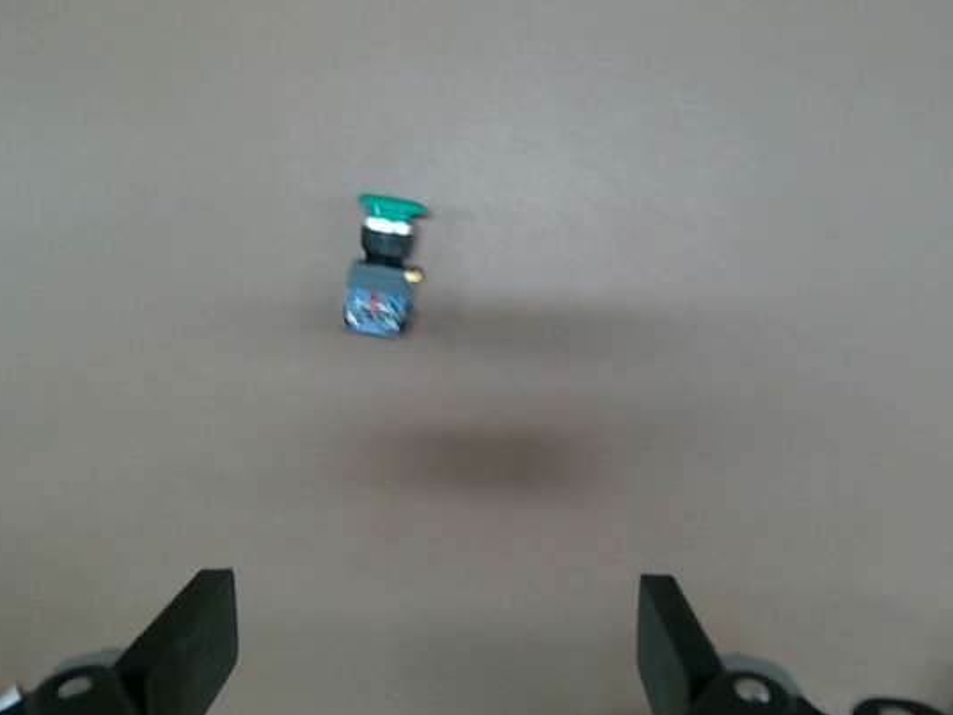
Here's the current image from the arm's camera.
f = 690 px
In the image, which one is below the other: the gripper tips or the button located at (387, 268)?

The gripper tips

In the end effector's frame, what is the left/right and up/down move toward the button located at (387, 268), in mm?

Left: 44 mm / up: 74 mm

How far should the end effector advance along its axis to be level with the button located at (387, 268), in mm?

About 232 mm

